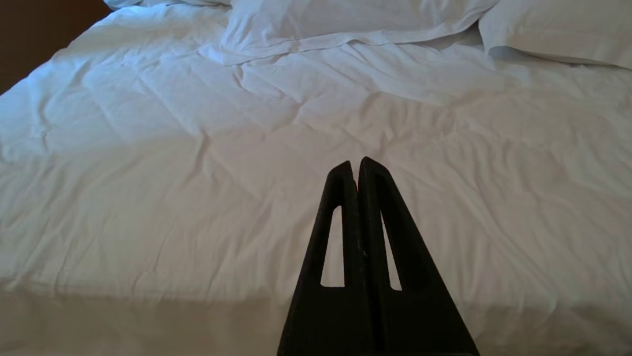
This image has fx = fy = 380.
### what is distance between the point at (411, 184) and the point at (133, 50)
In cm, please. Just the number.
80.2

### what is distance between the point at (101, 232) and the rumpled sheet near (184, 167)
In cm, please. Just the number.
15.5

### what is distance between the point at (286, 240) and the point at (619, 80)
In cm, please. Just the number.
78.6

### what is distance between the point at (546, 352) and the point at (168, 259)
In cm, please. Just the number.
50.4

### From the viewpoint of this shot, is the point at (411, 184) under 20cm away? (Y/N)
N

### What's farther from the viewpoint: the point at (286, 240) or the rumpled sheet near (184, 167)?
rumpled sheet near (184, 167)

